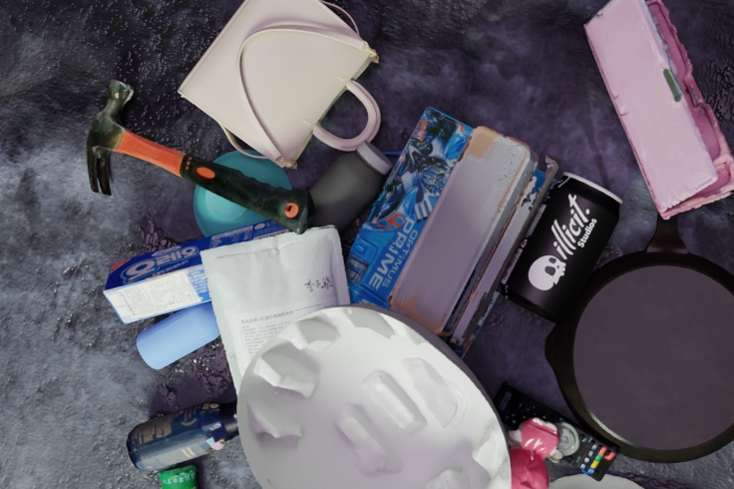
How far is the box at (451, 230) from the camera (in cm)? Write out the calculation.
Edge pixels: (494, 130), (400, 313)
Actual span ~ 22.2 cm
Span in the image = sqrt((494 - 400)**2 + (313 - 130)**2) = 206 px
Focal length ~ 920 px
Distance = focal length * actual span / span in the image = 920 * 22.2 / 206 = 99.1 cm
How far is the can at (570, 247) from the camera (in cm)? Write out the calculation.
Edge pixels: (594, 183), (530, 311)
Actual span ~ 15.1 cm
Span in the image = sqrt((594 - 530)**2 + (311 - 183)**2) = 143 px
Distance = focal length * actual span / span in the image = 920 * 15.1 / 143 = 97.1 cm
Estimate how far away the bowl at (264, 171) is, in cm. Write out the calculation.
Edge pixels: (195, 188), (291, 188)
Actual span ~ 11.0 cm
Span in the image = 291 - 195 = 96 px
Distance = focal length * actual span / span in the image = 920 * 11.0 / 96 = 105.4 cm
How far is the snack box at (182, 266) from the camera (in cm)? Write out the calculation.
Edge pixels: (106, 281), (284, 230)
Actual span ~ 20.8 cm
Span in the image = sqrt((284 - 106)**2 + (281 - 230)**2) = 185 px
Distance = focal length * actual span / span in the image = 920 * 20.8 / 185 = 103.4 cm
